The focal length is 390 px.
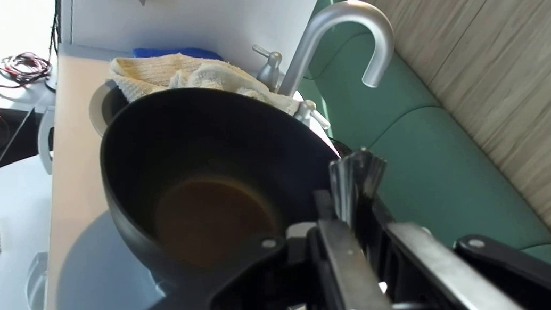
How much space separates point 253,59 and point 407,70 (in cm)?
159.4

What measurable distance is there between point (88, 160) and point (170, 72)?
0.148 metres

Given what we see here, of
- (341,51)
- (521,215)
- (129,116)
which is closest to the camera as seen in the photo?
(129,116)

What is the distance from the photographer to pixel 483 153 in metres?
1.539

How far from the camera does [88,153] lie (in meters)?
0.339

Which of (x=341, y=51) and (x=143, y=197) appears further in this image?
(x=341, y=51)

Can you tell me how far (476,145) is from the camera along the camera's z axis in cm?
158.5

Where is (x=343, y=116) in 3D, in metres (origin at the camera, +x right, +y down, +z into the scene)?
(0.364, -0.206, 2.093)

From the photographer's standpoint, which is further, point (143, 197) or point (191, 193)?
point (191, 193)

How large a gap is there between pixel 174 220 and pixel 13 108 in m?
1.950

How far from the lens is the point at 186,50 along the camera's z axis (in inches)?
19.40

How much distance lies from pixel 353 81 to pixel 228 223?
1.905 metres

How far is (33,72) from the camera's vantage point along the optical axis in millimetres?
2025

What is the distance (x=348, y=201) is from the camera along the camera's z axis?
14.6cm

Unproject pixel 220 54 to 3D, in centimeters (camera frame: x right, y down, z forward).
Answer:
(-7.4, -13.5, 53.0)

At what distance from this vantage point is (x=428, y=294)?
0.104 m

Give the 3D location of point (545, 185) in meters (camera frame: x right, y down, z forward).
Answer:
(0.919, 0.105, 1.331)

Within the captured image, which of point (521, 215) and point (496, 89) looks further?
point (496, 89)

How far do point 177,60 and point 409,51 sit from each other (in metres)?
1.876

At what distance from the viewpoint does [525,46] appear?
4.774 ft

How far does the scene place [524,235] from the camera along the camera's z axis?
1.240 meters

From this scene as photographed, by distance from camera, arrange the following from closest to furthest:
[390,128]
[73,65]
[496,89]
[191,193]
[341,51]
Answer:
1. [191,193]
2. [73,65]
3. [496,89]
4. [390,128]
5. [341,51]

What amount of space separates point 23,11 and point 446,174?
2.610 meters
